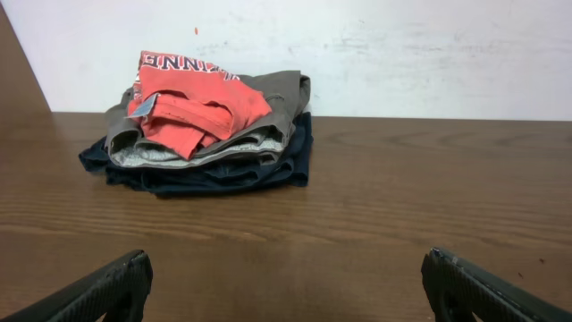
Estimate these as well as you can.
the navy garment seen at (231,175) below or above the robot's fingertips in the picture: above
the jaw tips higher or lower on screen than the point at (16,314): higher
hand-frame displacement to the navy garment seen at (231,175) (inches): left by 2.7; down by 3.9; forward by 9.3
